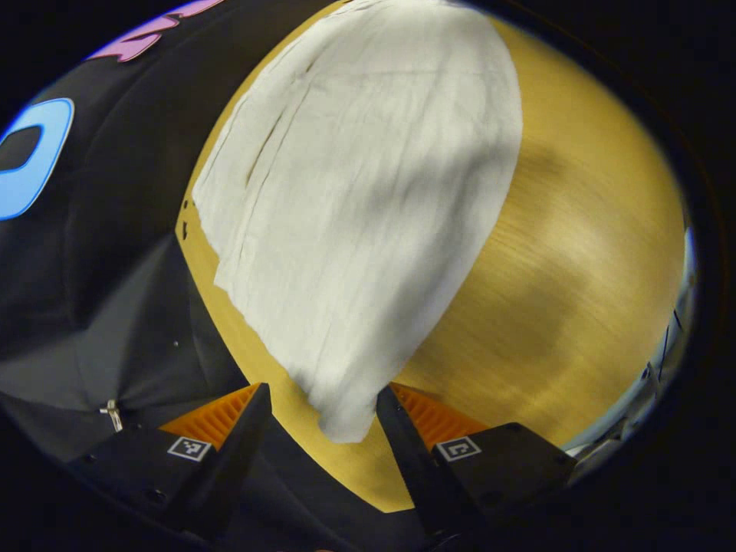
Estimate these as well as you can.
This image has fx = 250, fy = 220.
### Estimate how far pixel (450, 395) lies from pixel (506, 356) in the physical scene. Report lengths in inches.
about 1.6 in

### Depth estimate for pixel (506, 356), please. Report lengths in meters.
about 0.106 m

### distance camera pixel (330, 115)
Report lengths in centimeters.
about 17.1 cm

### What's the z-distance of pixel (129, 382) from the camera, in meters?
about 0.319 m

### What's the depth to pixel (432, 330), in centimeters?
about 13.1 cm

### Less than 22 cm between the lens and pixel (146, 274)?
no

